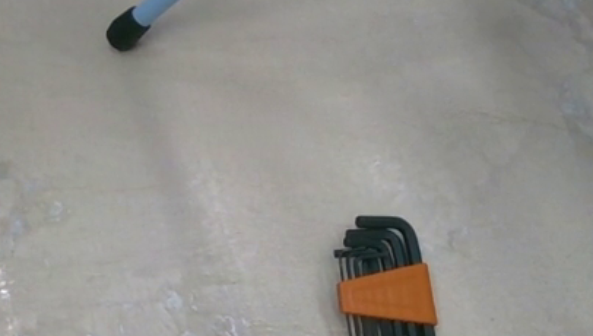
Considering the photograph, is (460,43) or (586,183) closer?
(586,183)

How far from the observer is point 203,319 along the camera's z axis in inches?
12.70

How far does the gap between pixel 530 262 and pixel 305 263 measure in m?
0.12

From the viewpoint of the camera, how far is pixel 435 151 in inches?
14.71

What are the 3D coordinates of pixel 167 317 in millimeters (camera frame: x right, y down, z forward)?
(-68, 78, 322)

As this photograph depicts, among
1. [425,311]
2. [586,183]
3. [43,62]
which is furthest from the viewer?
[43,62]

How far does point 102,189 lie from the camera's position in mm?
356

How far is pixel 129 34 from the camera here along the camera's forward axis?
0.39 metres

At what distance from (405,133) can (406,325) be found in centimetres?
11.5

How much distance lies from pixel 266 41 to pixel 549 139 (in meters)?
0.18

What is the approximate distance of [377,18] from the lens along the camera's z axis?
41.8 centimetres

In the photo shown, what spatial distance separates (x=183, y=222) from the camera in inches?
13.68

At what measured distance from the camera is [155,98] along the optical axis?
0.39 metres

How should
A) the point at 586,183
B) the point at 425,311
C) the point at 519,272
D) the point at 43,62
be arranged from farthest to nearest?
the point at 43,62
the point at 586,183
the point at 519,272
the point at 425,311

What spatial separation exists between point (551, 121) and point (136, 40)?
0.827 ft

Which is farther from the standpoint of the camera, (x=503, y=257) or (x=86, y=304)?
(x=503, y=257)

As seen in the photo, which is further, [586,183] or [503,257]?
[586,183]

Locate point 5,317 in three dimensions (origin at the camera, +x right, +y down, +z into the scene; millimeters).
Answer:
(-155, 79, 318)

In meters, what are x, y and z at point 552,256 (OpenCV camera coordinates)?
(0.133, 0.047, 0.345)

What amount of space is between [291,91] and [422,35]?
0.301 feet

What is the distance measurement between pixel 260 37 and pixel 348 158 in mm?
102

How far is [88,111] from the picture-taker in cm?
38.0

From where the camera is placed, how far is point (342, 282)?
1.028ft
